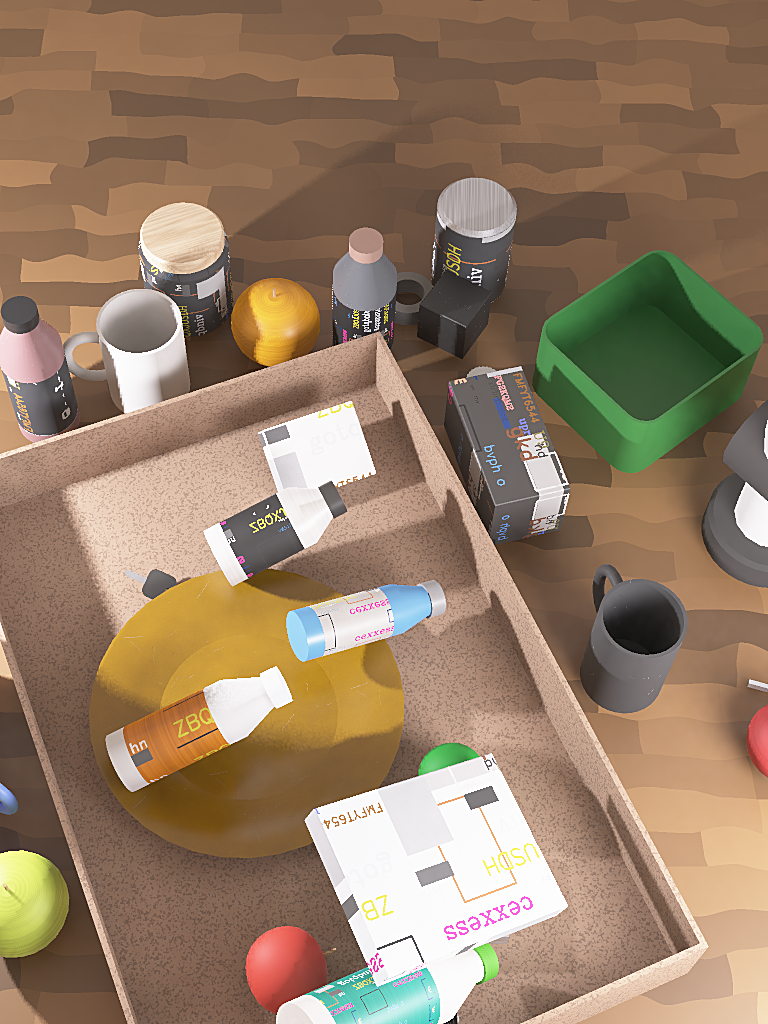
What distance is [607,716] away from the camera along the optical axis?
4.125 feet

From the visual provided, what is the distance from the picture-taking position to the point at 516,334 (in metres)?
1.461

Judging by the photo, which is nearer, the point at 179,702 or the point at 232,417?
the point at 179,702

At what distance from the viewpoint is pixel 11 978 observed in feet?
3.715

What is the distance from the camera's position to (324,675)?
4.137ft

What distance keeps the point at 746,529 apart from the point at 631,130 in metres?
0.521

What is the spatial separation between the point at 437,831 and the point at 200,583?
0.318 meters

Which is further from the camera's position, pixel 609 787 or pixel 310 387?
pixel 310 387

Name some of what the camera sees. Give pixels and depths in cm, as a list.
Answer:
- bin [645,360]: 144.6 cm
- bottle [396,997]: 103.8 cm

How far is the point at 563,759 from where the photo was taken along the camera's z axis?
1233 millimetres

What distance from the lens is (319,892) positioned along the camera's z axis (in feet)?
3.839

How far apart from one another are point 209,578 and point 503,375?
318 millimetres

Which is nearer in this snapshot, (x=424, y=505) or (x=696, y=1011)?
(x=696, y=1011)

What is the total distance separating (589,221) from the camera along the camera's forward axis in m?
1.539

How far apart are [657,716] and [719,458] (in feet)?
0.889

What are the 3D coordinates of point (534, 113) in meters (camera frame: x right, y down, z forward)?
(0.161, -0.427, 1.616)

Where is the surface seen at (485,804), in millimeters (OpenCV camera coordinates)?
(76, 218, 1127)

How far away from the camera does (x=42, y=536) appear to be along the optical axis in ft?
4.350
